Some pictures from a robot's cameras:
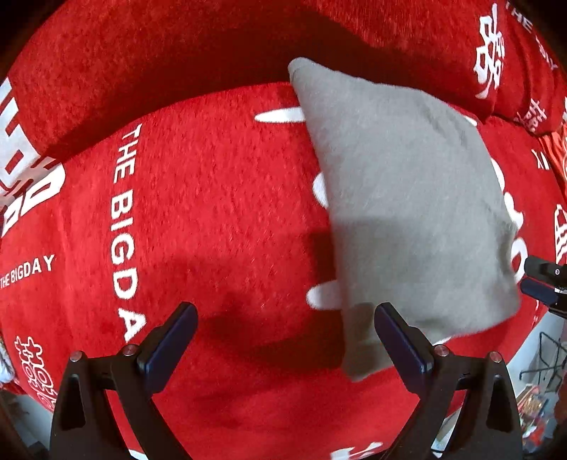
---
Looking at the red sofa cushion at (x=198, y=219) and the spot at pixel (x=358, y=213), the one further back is the red sofa cushion at (x=198, y=219).
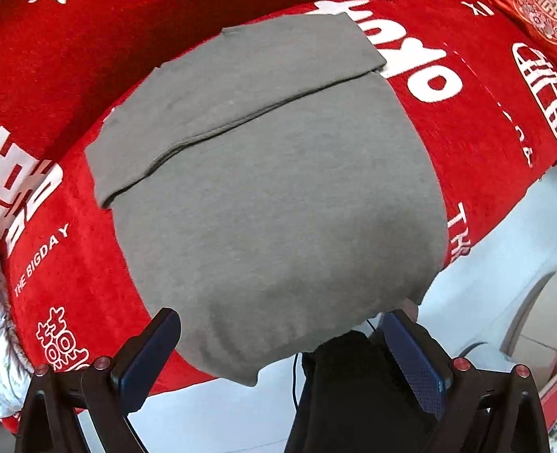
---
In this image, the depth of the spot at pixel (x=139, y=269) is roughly 0.29m.
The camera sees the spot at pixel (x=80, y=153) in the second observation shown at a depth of 0.36m.
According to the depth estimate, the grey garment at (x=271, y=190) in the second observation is 0.27m from the camera.
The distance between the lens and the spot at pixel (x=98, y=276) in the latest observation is 0.31m.
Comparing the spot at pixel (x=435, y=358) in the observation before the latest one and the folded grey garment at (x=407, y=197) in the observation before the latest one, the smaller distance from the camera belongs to the spot at pixel (x=435, y=358) in the observation before the latest one.
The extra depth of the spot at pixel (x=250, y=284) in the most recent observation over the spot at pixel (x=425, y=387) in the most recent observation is 0.21m.
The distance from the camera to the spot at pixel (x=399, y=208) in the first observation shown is 0.14m.
